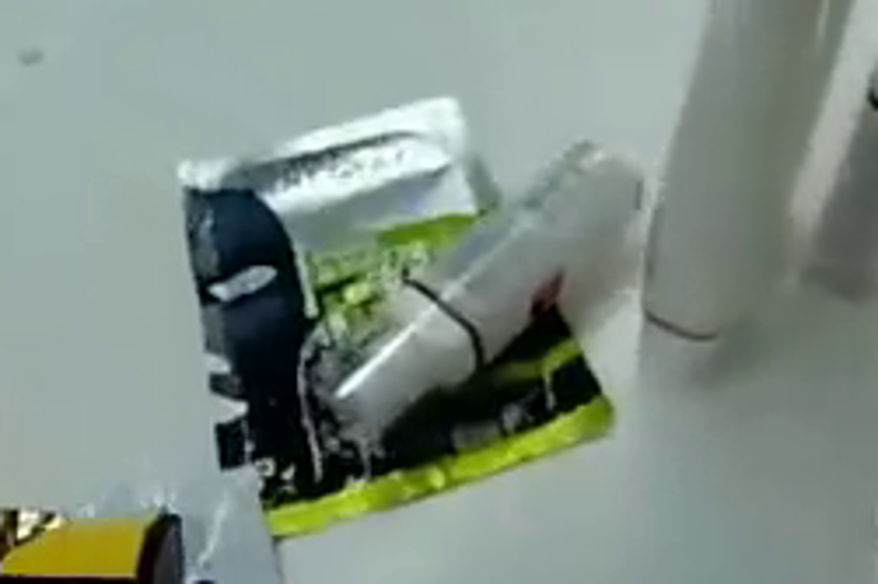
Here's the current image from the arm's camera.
the small bottle at (456, 312) - width: 3.2 centimetres.
